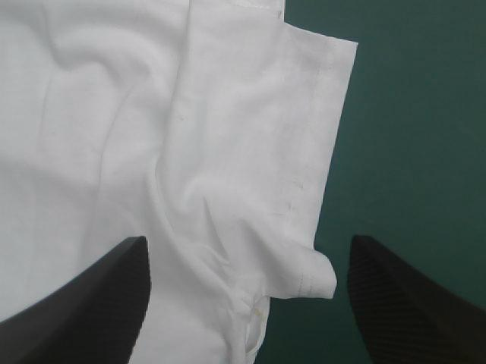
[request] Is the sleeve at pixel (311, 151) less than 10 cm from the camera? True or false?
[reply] False.
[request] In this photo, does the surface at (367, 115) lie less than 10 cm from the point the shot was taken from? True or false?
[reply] False.
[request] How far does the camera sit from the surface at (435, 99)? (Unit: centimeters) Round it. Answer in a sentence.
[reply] That's 25 cm.
